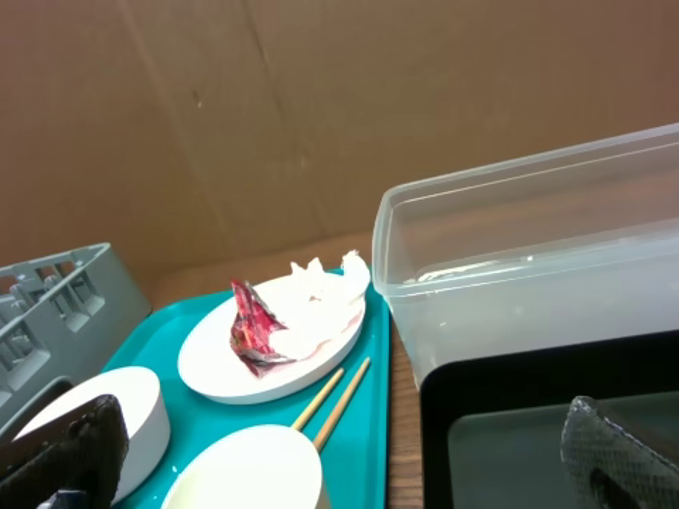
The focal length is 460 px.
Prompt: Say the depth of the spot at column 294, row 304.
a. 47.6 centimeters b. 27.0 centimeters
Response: a

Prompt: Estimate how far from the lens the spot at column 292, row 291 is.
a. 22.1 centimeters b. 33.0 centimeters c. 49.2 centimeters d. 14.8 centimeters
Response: c

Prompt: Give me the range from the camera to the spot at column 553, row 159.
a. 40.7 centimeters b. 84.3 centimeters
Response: a

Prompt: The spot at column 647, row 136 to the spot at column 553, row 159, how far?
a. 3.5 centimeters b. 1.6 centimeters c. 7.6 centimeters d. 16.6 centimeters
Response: c

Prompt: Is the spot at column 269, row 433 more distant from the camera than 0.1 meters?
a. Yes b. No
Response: a

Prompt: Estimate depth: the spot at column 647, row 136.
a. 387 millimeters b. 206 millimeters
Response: a

